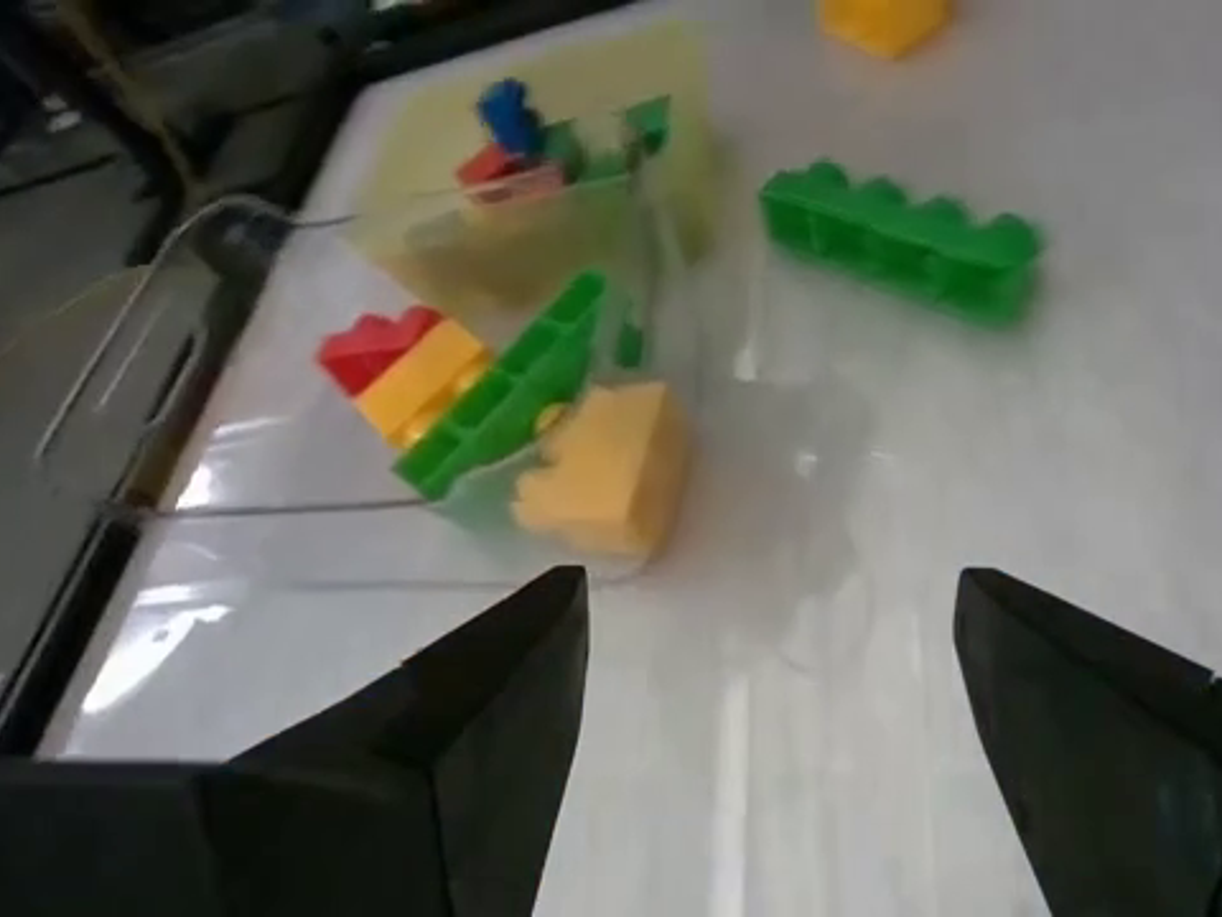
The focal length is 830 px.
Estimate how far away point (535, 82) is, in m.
0.471
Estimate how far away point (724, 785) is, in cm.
28.1
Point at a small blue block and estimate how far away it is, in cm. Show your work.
Pixel: (510, 118)
Edges: (494, 84), (531, 159)
Apparent size = √((531 - 494)² + (159 - 84)²) = 84 px
Real size ≈ 4.5 cm
Distance = focal length · real size / apparent size = 830 · 4.5 / 84 = 44.5 cm
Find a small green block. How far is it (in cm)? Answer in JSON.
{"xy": [912, 245], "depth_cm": 34.2}
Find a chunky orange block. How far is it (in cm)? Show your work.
Pixel: (596, 500)
Edges: (584, 547), (624, 389)
Apparent size = √((624 - 584)² + (547 - 389)²) = 163 px
Real size ≈ 6.7 cm
Distance = focal length · real size / apparent size = 830 · 6.7 / 163 = 34.1 cm
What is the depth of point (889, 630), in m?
0.290
